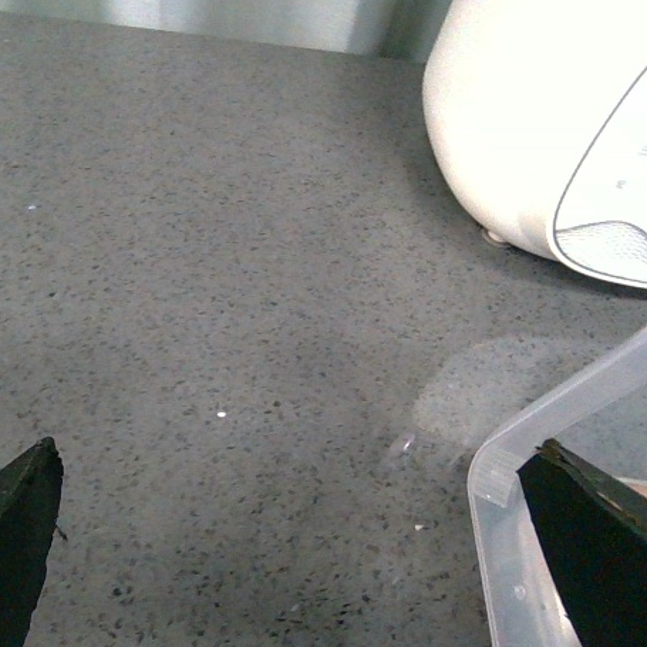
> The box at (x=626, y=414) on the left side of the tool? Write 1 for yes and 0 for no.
0
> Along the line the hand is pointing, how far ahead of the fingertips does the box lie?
Roughly 12.3 centimeters
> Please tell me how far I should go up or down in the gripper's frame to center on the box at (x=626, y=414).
Down: 8.4 centimeters
